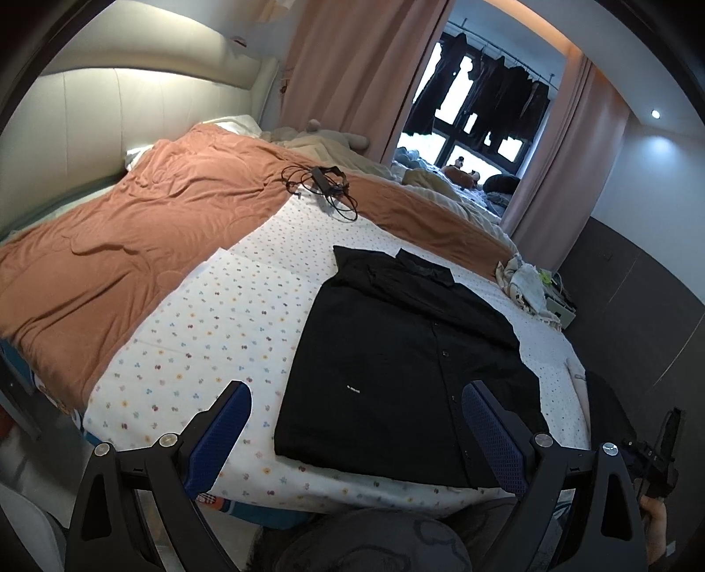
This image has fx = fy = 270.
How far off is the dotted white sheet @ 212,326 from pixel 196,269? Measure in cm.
14
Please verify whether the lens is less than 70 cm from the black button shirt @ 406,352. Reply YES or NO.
YES.
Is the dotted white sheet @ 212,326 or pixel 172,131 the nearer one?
dotted white sheet @ 212,326
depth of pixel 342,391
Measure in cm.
33
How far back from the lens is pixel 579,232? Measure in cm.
161
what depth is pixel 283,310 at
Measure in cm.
43
